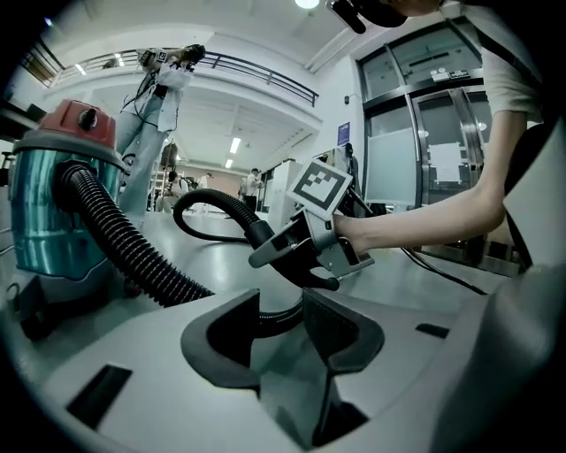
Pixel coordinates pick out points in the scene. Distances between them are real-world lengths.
Prompt: Report the point-to-point distance between the spot at (166,193) and the spot at (309,148).
Response: approx. 3.57 m

Prompt: The spot at (281,174) nearer to the lens than the spot at (166,193)? True or false?
Response: false

Prompt: distance from the spot at (211,130) to the spot at (344,110)?
Response: approx. 3.60 m

